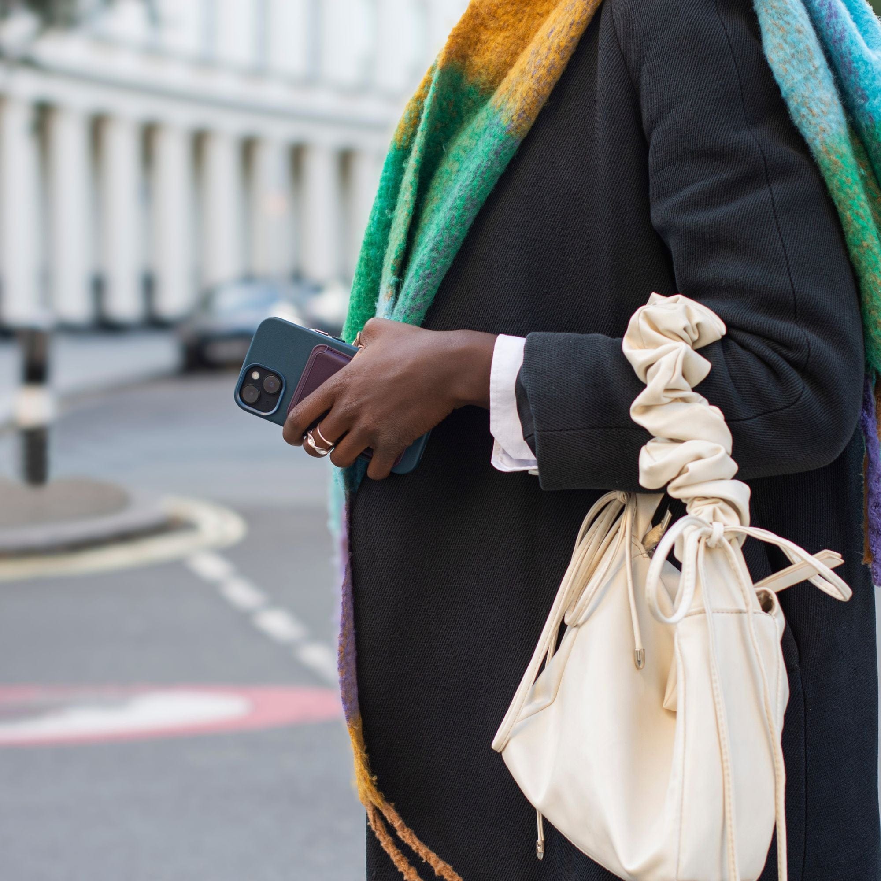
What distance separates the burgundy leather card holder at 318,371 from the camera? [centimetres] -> Around 131.5 cm
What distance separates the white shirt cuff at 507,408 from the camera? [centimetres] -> Around 123.6 cm
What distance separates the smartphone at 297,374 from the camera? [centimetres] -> Around 132.9 cm
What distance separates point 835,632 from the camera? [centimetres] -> Around 128.7 cm
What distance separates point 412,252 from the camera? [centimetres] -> Around 134.4 cm
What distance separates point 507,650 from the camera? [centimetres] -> Around 130.7 cm
